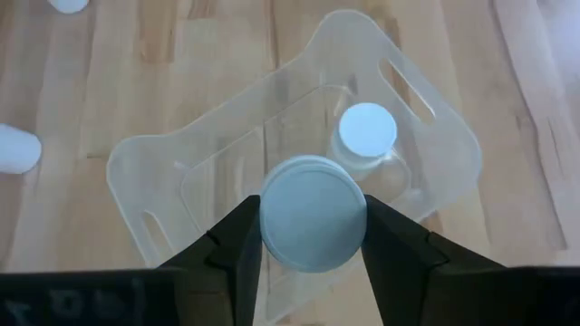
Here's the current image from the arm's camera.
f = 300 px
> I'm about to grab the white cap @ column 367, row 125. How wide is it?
3.6 cm.
